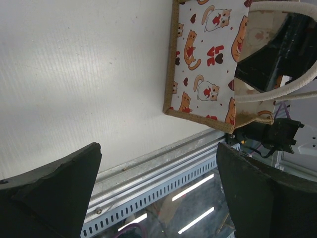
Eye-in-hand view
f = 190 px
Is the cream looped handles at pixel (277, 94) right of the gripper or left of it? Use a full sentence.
Relative to the end effector, the cream looped handles at pixel (277, 94) falls on the right.

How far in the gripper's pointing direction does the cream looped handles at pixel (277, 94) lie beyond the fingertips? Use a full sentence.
The axial distance from the jaws to the cream looped handles at pixel (277, 94) is 8.0 cm.

